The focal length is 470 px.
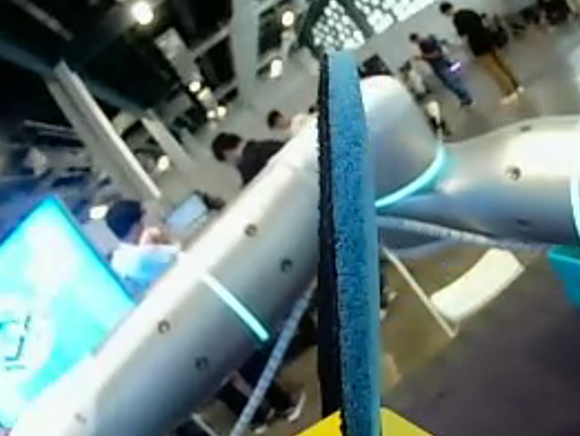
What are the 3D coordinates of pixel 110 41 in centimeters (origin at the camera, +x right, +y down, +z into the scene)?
(-281.7, -266.7, 642.9)

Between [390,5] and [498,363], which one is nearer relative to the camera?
[498,363]

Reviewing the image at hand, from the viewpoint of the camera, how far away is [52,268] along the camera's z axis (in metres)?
1.877

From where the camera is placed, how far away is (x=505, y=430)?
66.8cm

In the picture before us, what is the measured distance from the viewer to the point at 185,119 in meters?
7.798

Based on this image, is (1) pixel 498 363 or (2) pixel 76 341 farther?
(2) pixel 76 341

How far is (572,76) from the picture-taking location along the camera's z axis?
4523mm

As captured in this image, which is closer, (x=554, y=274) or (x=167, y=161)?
(x=554, y=274)

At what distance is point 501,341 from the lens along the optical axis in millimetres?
874

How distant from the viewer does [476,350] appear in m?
0.911

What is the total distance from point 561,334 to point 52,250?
75.64 inches

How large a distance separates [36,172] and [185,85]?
2906mm

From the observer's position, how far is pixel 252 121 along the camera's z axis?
7.693 m

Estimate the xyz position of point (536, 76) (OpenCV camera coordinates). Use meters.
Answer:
(3.219, -1.946, 5.426)

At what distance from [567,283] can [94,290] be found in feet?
5.936

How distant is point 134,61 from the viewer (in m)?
7.547

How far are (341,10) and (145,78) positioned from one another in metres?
3.542

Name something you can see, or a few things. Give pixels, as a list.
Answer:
- insole [345,248]
